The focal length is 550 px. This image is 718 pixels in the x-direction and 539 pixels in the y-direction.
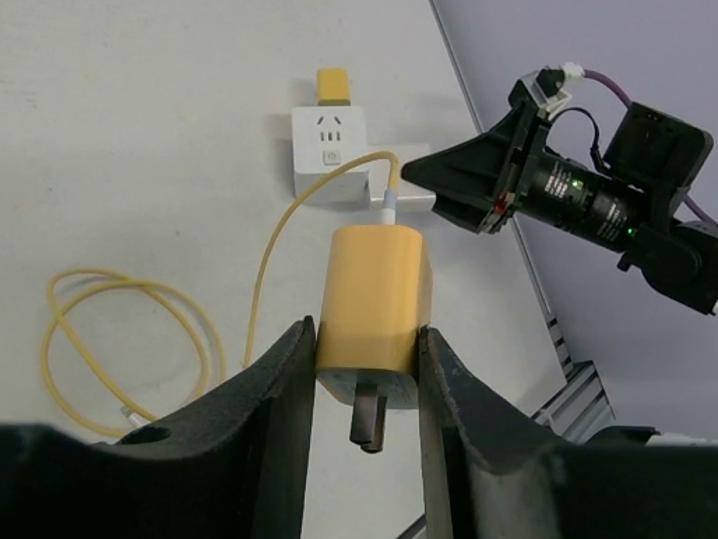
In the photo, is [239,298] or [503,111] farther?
[503,111]

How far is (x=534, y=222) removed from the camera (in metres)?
0.806

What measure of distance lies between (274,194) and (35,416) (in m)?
0.240

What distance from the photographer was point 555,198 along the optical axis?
446 millimetres

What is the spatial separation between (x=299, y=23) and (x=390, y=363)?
0.500 m

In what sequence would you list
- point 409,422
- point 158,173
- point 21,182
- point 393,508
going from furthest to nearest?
point 409,422 > point 393,508 > point 158,173 > point 21,182

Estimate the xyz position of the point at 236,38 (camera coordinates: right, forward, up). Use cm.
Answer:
(-10.7, 48.8, 20.4)

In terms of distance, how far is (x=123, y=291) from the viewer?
14.09 inches

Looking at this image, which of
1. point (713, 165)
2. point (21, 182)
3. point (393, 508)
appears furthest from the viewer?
point (713, 165)

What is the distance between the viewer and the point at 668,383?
0.721m

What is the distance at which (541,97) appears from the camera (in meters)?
0.482

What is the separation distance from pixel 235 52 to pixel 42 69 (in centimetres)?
16.5

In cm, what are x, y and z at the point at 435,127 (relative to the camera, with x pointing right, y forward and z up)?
(9.5, 67.5, 17.6)

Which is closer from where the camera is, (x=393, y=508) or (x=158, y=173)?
(x=158, y=173)

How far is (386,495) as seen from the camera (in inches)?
17.99

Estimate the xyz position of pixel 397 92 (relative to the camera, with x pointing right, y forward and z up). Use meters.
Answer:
(0.046, 0.640, 0.207)

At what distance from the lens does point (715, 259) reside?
1.333 feet

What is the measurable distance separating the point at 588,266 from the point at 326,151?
466 millimetres

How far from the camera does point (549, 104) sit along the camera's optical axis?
1.565 feet

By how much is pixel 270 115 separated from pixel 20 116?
0.650ft

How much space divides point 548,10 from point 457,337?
47.2 centimetres

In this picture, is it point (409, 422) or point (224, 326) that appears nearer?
point (224, 326)

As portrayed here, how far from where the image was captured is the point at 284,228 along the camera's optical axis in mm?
463
